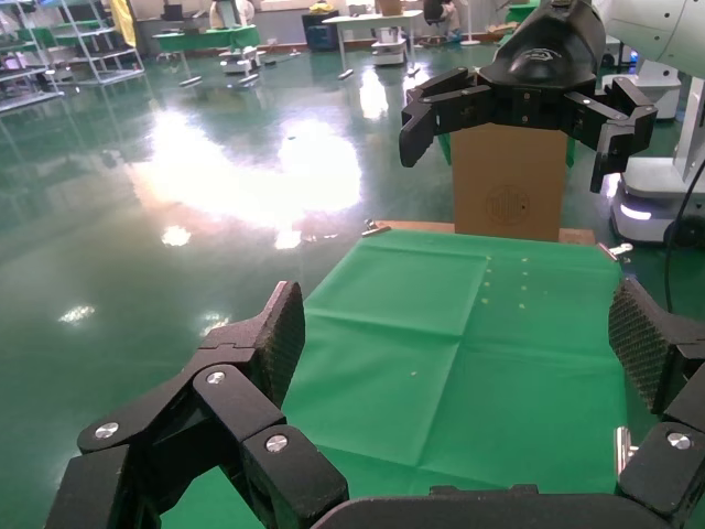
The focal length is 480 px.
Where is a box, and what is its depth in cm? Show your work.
Pixel: (507, 159)
Edges: (453, 176), (564, 186)
Size in pixels = √((564 − 453)² + (186 − 176)²) = 111 px
Actual size ≈ 39.5 cm
Distance = focal length × actual size / size in pixels = 480 × 39.5 / 111 = 170.8 cm
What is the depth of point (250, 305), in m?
2.12
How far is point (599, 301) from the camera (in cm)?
91.4
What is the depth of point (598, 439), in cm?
65.8
